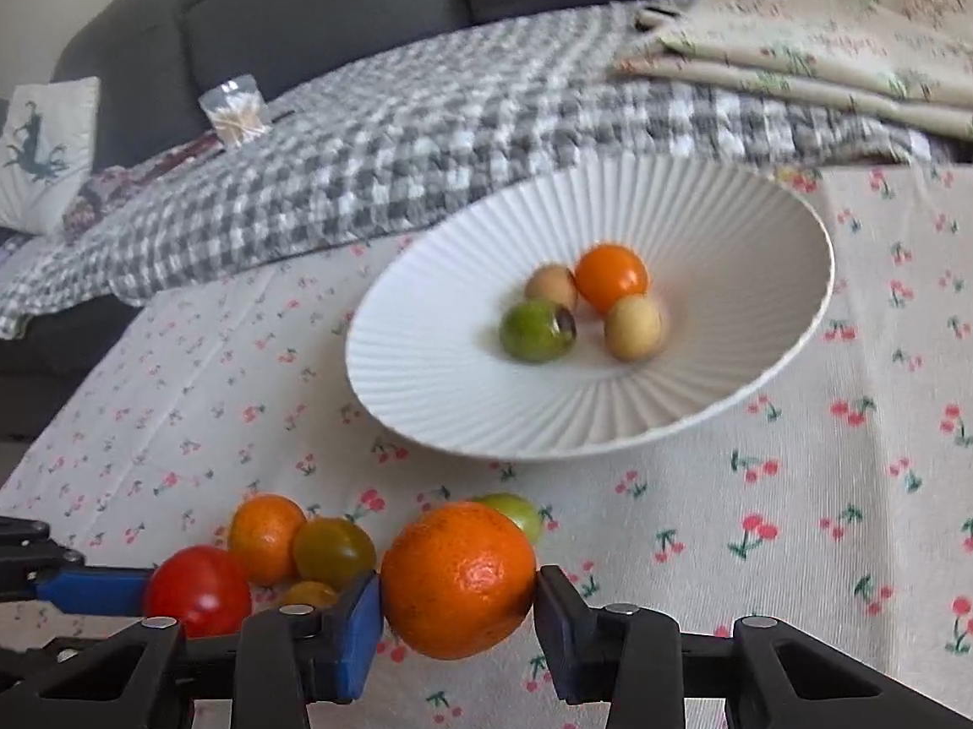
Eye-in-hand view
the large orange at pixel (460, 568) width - 3.4 centimetres
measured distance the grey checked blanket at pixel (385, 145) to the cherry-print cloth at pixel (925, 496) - 42.5 centimetres
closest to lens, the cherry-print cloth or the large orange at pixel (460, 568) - the large orange
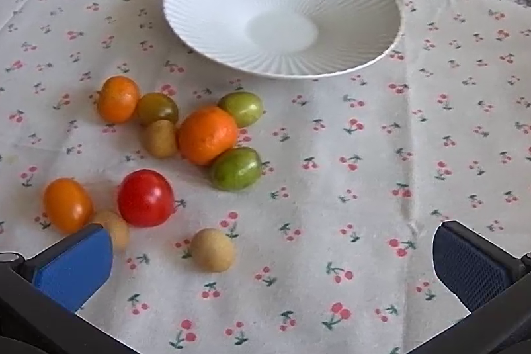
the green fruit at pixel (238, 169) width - 3.5 centimetres
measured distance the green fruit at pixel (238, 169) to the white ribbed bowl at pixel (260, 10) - 20.7 centimetres
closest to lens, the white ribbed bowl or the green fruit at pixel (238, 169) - the green fruit
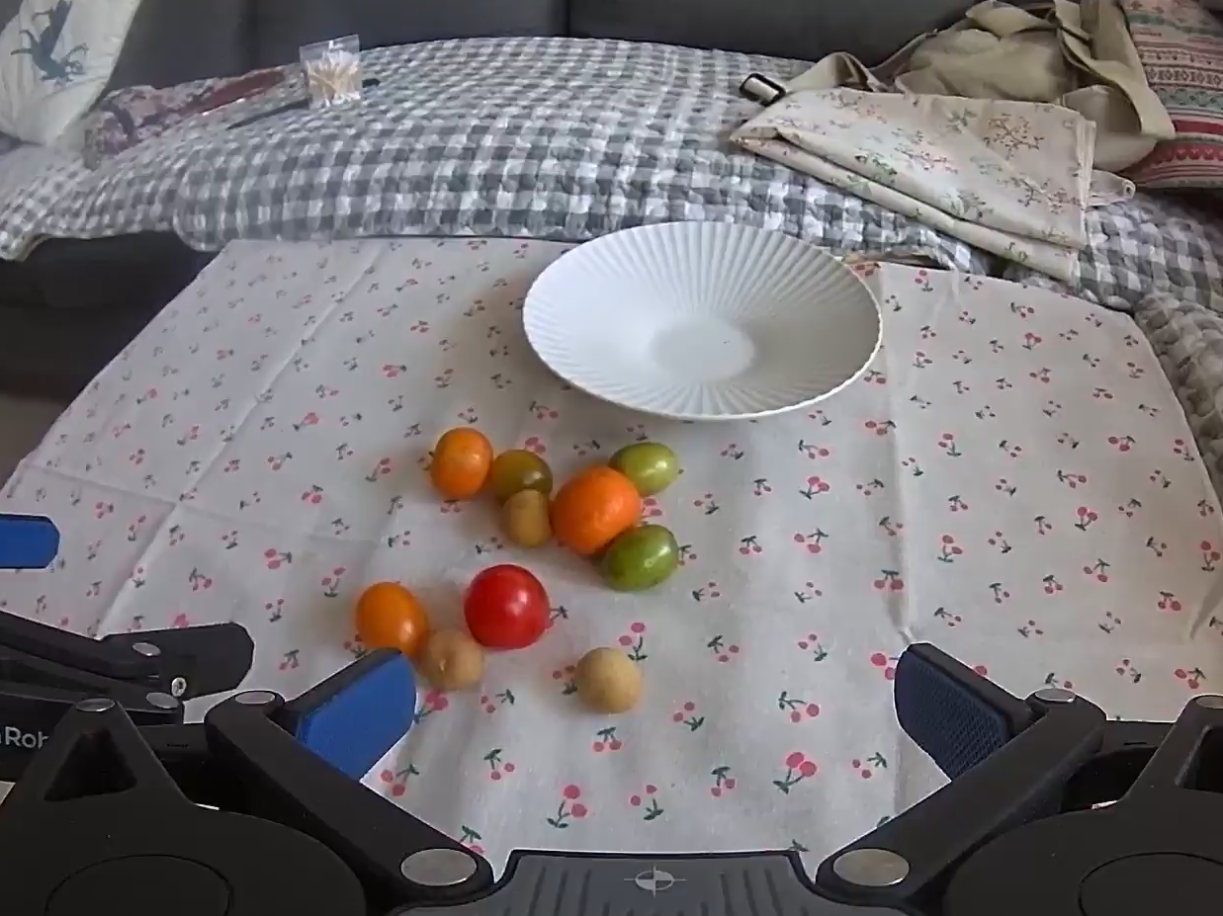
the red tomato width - 3.6 centimetres
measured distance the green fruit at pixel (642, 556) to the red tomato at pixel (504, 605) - 6.5 centimetres
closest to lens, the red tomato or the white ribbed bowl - the red tomato
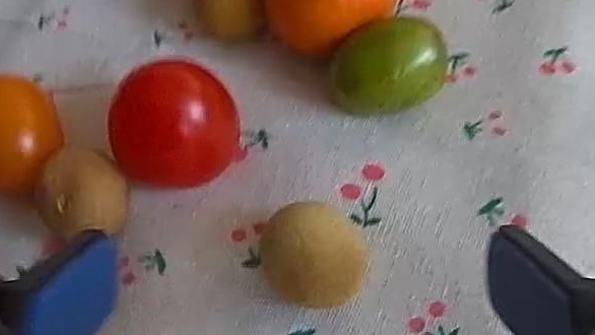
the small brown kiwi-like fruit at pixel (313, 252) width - 2.7 centimetres
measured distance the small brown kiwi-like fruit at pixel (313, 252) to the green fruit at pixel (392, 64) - 6.1 centimetres
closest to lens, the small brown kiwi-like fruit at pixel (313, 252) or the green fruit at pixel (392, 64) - the small brown kiwi-like fruit
